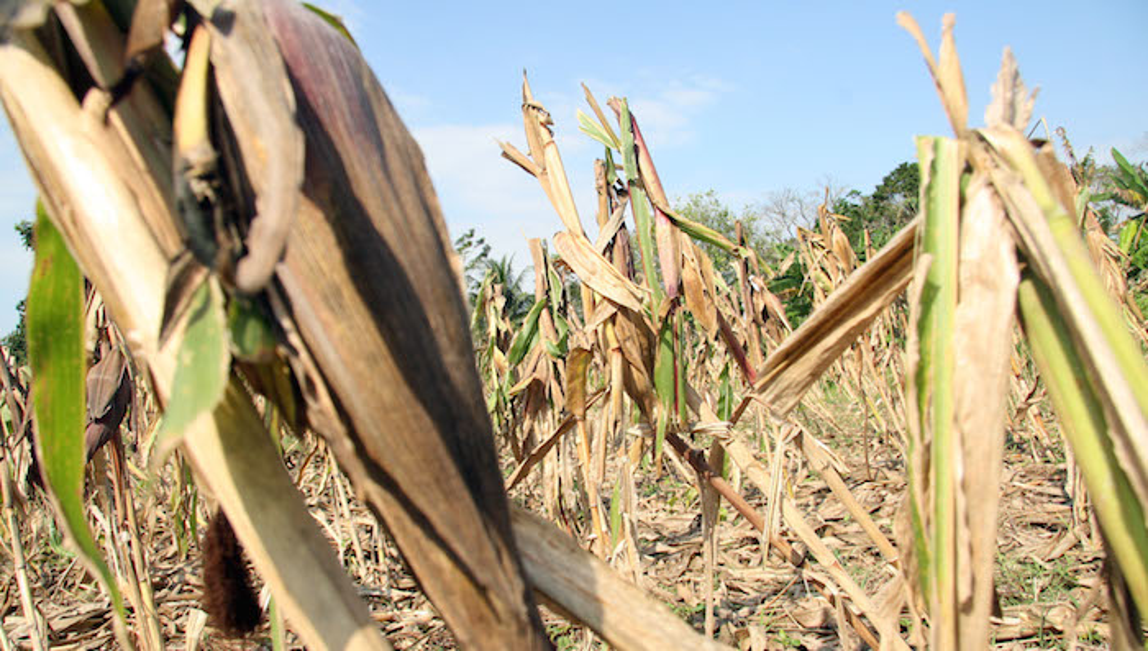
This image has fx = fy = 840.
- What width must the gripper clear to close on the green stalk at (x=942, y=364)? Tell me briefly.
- About 1.0 in across.
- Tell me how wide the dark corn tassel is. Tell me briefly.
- Around 1.3 in across.
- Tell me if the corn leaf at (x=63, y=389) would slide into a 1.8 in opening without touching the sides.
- Yes.
